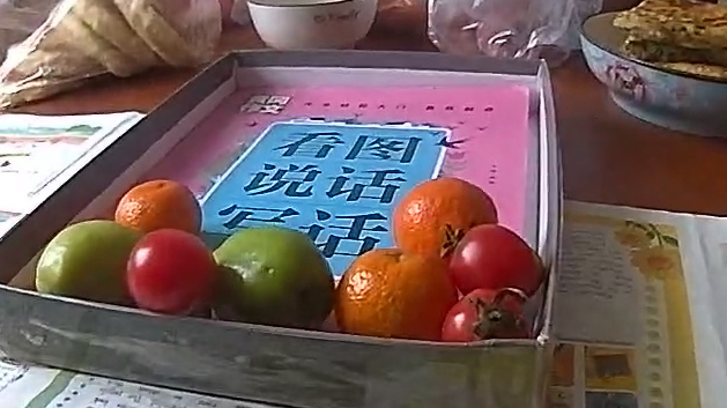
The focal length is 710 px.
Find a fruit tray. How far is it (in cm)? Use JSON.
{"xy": [311, 143], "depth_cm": 42.1}
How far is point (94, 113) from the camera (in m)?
0.526
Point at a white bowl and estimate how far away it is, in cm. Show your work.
Pixel: (304, 13)
Edge pixels: (250, 13), (376, 13)
Size in pixels = 376 - 250 = 126 px
True size ≈ 10.6 cm
Depth = focal length * true size / size in pixels = 710 * 10.6 / 126 = 59.7 cm
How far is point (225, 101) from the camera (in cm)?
49.1
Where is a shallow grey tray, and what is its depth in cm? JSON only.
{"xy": [465, 388], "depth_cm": 22.0}
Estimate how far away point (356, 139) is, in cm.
42.7
